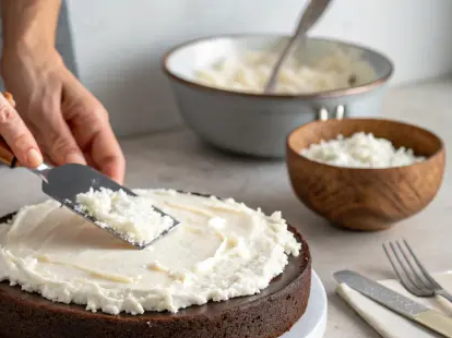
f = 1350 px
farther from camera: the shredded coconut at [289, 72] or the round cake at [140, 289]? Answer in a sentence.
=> Given the shredded coconut at [289, 72] and the round cake at [140, 289], the farther one from the lens is the shredded coconut.
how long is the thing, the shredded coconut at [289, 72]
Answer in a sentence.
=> Along its longest axis, the shredded coconut at [289, 72] measures 7.1 inches.
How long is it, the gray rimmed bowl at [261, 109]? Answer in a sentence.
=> At full length, the gray rimmed bowl at [261, 109] measures close to 7.7 inches.
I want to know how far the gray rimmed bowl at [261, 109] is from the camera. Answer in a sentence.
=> Measured from the camera, the gray rimmed bowl at [261, 109] is 49.2 inches away.
